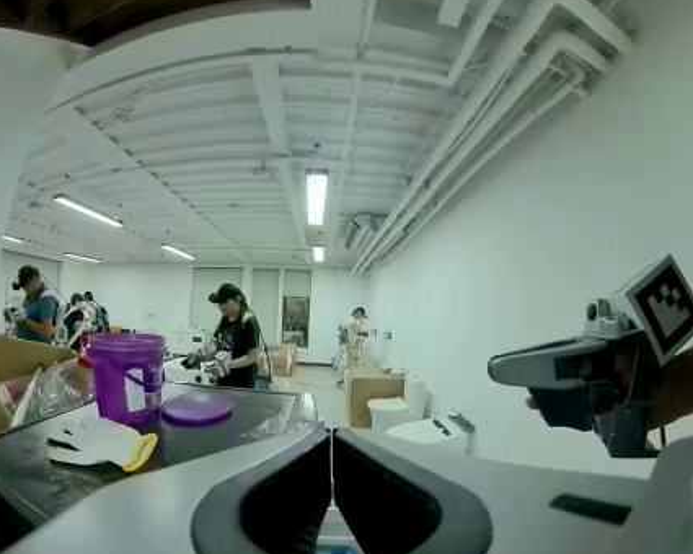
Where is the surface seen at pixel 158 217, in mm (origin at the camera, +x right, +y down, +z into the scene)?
(-3045, -1077, 3435)

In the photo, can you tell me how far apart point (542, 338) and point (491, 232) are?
922 millimetres

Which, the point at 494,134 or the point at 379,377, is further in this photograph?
the point at 379,377

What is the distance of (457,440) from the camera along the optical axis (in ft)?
5.16

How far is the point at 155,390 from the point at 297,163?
2.35m

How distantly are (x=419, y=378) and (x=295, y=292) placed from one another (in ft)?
9.37

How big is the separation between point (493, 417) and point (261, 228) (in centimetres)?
429.7

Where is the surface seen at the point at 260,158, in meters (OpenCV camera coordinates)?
(-0.737, -1.056, 2.026)

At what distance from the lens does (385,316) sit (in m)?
4.48

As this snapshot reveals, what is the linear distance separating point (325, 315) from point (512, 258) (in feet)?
11.90

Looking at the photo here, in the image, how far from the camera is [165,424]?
0.36 m

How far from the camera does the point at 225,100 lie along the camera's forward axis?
156.9cm

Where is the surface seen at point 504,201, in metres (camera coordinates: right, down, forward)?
(1.166, -0.586, 1.672)

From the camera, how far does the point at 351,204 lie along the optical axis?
11.272ft

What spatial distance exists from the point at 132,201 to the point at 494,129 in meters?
4.25

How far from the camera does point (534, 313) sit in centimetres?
132.2

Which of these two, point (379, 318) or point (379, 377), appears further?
point (379, 318)

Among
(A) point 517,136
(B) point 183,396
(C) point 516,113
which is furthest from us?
(A) point 517,136

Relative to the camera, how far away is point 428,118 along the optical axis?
5.886 feet

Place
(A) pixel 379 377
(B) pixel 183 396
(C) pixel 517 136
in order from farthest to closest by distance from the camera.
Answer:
(A) pixel 379 377
(C) pixel 517 136
(B) pixel 183 396

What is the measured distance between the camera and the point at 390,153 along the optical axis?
2311 millimetres

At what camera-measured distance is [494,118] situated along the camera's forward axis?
49.40 inches

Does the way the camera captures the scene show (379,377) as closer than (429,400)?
No
